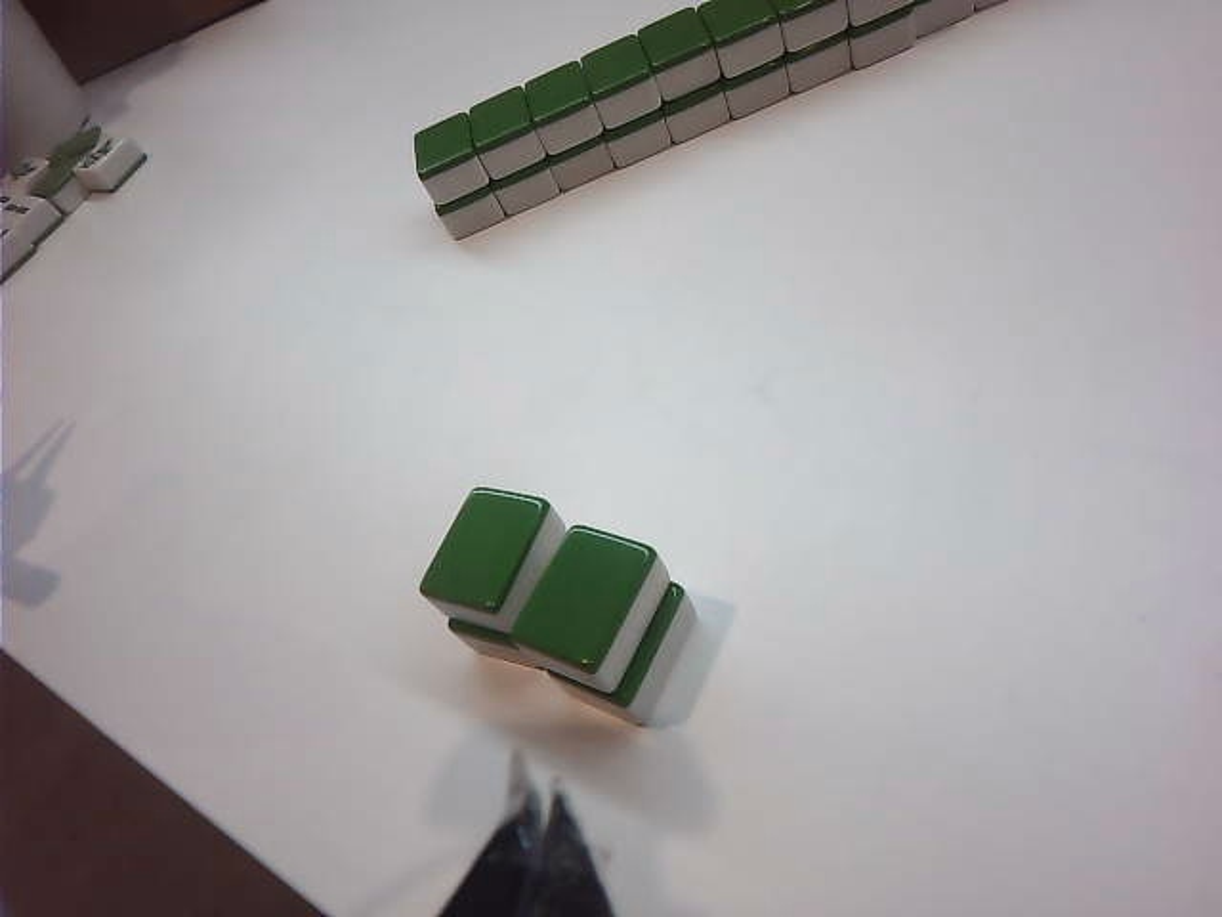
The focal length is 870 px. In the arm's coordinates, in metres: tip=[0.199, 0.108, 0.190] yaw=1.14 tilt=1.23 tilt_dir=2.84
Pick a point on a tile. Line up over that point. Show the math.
Tile: at (583, 621)
Where the gripper would land: below the picture
Gap right in the picture ≈ -0.050 m
Gap up in the picture ≈ 0.090 m
Picture right, in the arm's axes = (cos(yaw), sin(yaw)) = (cos(1.14), sin(1.14)) = (0.418, 0.909)
Picture up, in the arm's axes = (-sin(yaw), cos(yaw)) = (-0.909, 0.418)
Move = gap right × picture right + gap up × picture up = -0.050 × (0.418, 0.909) + 0.090 × (-0.909, 0.418) = (-0.103, -0.008) m
Target = tip + move = (0.199, 0.108) + (-0.103, -0.008) = (0.096, 0.100) m
Length of the move = √((-0.103)² + (-0.008)²) = 0.103 m
Lined up before the move (within 0.02 m)? 0.103 ≥ 0.02, so no
